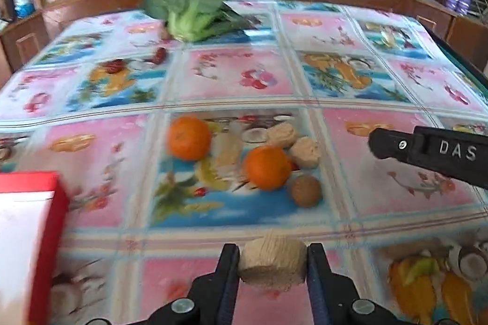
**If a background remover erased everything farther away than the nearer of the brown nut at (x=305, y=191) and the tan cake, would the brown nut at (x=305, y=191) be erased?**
yes

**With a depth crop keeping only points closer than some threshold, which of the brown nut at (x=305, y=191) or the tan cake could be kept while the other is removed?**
the tan cake

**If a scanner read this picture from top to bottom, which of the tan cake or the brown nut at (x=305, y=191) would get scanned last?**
the tan cake

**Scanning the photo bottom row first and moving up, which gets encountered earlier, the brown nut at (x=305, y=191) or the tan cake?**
the tan cake

